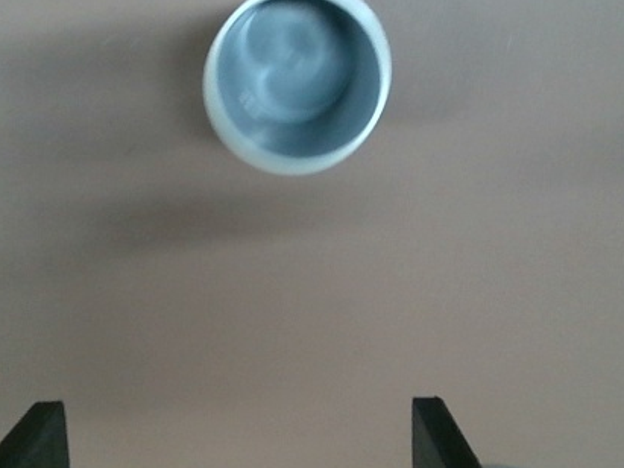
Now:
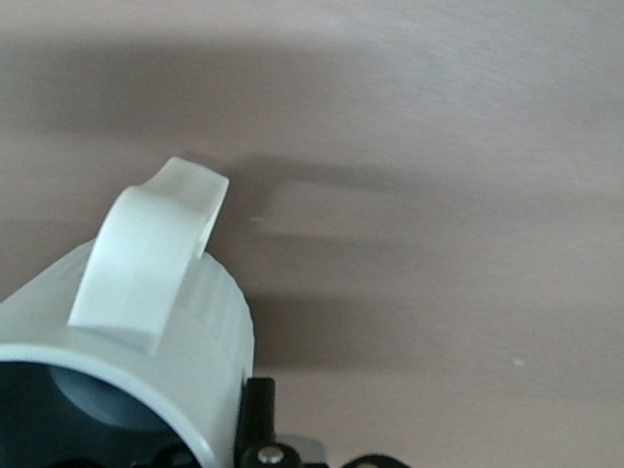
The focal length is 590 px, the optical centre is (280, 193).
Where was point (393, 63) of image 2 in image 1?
out of view
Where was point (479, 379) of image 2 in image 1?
[493, 64]
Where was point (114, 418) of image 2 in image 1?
[282, 111]
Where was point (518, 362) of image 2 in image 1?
[516, 49]
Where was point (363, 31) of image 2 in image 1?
out of view
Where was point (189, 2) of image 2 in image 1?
out of view
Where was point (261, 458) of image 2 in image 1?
on the gripper
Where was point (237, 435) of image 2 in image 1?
on the gripper
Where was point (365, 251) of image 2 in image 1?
out of view
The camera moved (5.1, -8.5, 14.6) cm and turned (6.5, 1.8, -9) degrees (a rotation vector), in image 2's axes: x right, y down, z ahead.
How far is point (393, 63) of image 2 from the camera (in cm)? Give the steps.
In image 1: out of view, so can't triangulate
Depth ≈ 19.2 cm
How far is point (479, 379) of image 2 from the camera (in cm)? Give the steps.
In image 1: (493, 64)
Lens distortion: small
With the camera's turn undone = (493, 64) rotated by (-6.5, -1.8, 9) degrees = (481, 166)
Disparity in y = 166 − 379 = -213 px
Pixels from centre = 166 − 193 = -27 px
Depth = (focal length × move down − pixels from centre × move ahead) / disparity = (590 × (-8.5) − (-27) × 14.6) / (-213) = (-5015 − (-394.2)) / (-213) = -4620.8 / (-213) = 21.7 cm
